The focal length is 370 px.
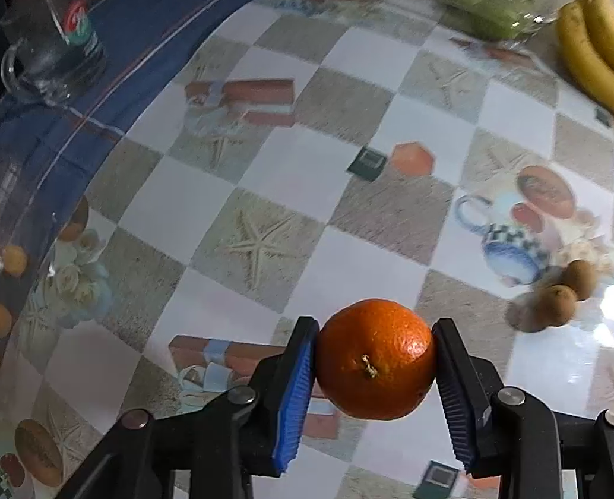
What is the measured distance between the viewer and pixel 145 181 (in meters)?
0.245

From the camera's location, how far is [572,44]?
0.789 feet

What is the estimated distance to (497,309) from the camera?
19.8 centimetres

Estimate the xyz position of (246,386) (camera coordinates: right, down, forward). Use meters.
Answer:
(-0.015, 0.033, 0.083)

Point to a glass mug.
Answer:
[50, 45]

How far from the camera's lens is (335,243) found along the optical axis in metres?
0.220

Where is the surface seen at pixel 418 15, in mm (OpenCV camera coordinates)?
(105, -239, 303)

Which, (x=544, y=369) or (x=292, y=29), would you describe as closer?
(x=544, y=369)

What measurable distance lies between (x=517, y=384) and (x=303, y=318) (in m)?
0.151

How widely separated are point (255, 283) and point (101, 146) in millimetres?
182

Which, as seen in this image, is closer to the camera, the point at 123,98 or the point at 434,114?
the point at 434,114

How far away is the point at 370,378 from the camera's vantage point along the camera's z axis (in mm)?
96

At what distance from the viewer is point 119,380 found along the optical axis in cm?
19.6

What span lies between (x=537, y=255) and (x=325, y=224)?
143 mm

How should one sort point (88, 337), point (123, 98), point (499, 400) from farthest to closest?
point (123, 98) → point (88, 337) → point (499, 400)

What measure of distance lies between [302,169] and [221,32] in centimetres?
17.7

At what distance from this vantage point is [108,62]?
304 millimetres

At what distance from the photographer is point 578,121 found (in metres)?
0.245
